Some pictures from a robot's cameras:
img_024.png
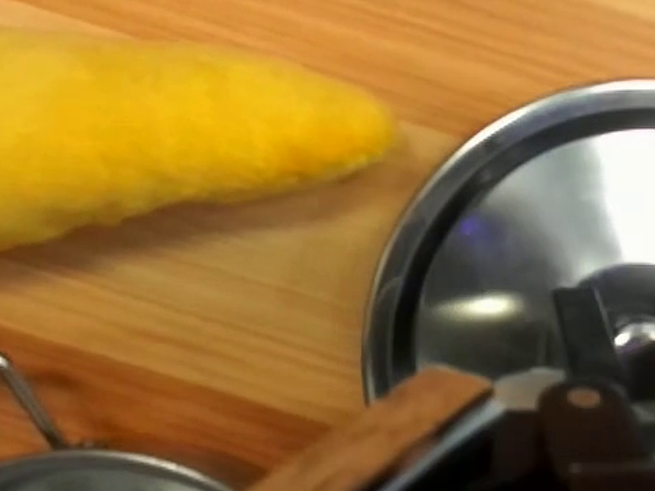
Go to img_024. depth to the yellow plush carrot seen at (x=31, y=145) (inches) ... 7
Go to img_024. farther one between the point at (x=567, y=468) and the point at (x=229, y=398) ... point at (x=229, y=398)
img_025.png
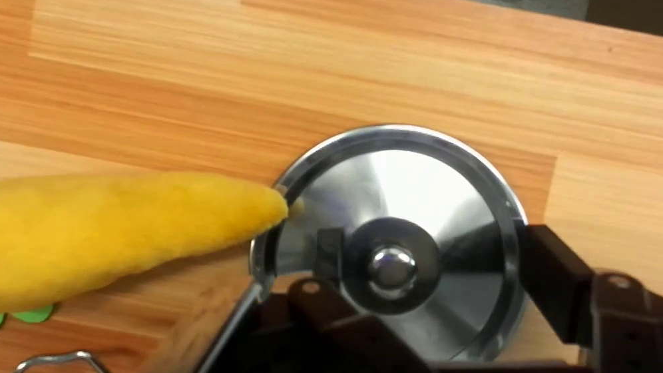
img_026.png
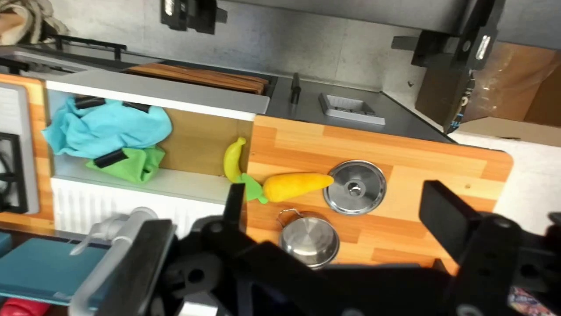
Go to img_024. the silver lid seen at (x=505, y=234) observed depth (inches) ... 7
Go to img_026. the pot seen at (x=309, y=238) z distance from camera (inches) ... 21
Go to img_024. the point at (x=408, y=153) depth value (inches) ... 7
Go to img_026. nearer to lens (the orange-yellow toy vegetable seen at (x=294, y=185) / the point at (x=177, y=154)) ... orange-yellow toy vegetable seen at (x=294, y=185)
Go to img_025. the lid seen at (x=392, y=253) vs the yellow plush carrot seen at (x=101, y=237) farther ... lid
